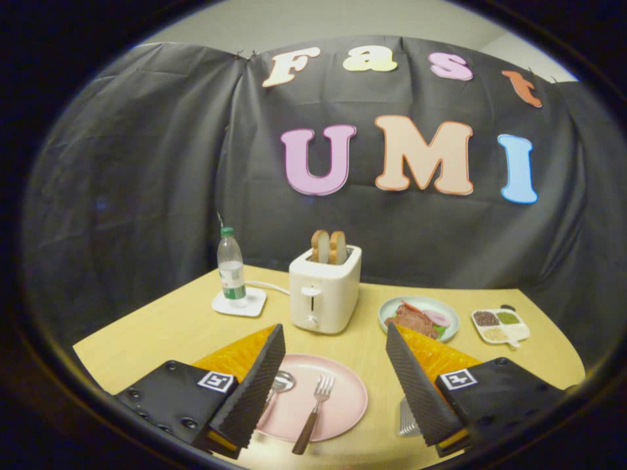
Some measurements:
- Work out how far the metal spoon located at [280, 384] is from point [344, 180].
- I'd say 27.0 inches.
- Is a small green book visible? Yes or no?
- no
